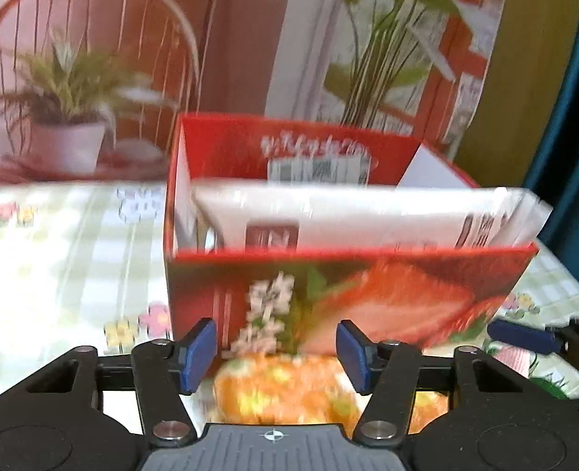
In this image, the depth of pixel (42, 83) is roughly 15.6 in.
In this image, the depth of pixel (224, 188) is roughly 7.3 in.
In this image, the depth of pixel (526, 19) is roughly 18.1 in.
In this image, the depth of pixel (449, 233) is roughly 9.0 in.
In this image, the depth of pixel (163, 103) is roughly 18.4 in.
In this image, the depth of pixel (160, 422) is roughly 2.4 in.
